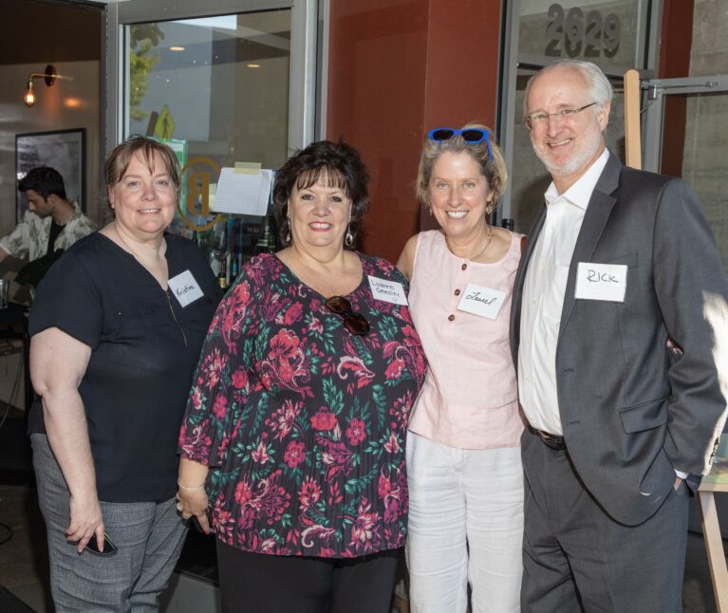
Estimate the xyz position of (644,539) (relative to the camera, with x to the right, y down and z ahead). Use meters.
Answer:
(0.69, 0.57, 2.03)

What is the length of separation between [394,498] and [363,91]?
1633mm

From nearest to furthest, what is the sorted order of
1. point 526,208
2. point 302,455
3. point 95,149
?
1. point 302,455
2. point 526,208
3. point 95,149

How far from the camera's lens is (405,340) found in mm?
2318

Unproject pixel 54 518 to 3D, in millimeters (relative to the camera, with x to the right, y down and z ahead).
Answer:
(-856, 587, 2273)

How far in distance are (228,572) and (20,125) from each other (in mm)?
7173

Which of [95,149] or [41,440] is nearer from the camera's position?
[41,440]

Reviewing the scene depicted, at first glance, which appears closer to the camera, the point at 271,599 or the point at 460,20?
the point at 271,599

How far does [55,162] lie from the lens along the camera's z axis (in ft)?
25.5

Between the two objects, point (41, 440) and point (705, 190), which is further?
point (705, 190)

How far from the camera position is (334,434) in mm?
2152

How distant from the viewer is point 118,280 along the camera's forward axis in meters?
2.24

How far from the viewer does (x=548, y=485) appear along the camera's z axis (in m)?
2.15

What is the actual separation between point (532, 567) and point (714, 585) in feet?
2.13

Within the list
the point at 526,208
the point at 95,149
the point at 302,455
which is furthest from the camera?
the point at 95,149

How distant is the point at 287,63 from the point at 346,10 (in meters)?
0.31

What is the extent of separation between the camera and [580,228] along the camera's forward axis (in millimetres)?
2057

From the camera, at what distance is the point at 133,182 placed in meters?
2.32

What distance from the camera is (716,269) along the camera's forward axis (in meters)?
1.87

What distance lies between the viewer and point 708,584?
4.00 meters

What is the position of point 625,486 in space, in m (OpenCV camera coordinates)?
(0.63, 0.43, 1.96)

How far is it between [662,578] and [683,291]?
73 cm

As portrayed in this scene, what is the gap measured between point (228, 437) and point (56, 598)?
68cm
